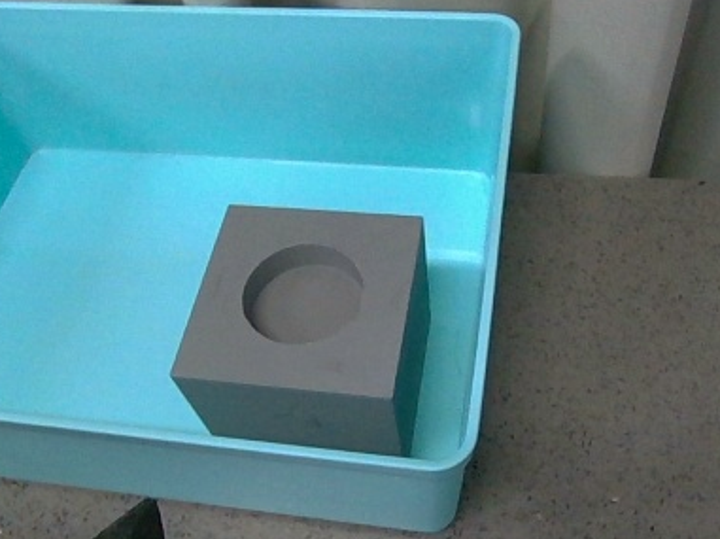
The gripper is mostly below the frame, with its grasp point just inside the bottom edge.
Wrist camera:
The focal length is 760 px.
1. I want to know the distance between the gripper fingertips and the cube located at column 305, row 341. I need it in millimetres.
around 215 millimetres
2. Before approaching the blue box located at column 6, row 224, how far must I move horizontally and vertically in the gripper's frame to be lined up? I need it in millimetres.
244 millimetres to the left and 90 millimetres down
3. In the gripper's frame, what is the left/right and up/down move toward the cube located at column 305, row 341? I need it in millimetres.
46 millimetres to the left and 81 millimetres down
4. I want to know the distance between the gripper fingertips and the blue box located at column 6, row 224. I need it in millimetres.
around 438 millimetres
